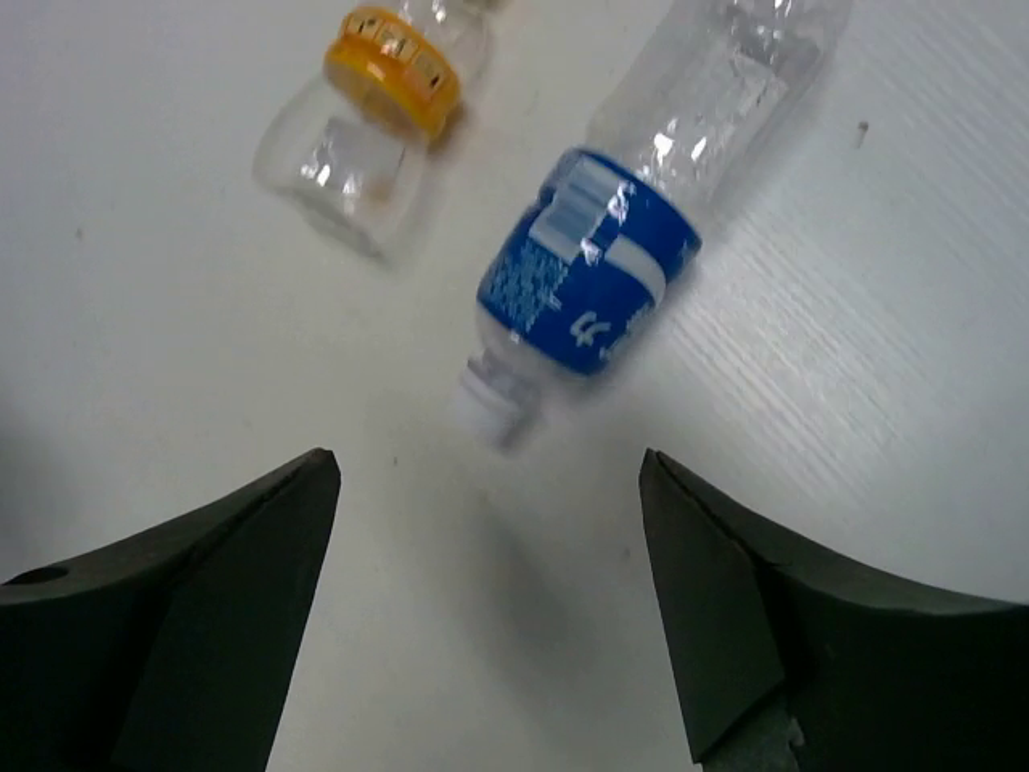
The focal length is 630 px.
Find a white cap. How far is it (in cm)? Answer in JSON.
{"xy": [487, 414], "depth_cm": 25.0}
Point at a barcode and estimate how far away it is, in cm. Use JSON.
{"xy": [576, 209], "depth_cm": 21.9}
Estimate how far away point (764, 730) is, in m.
0.078
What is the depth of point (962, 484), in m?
0.242
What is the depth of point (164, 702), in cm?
7.8
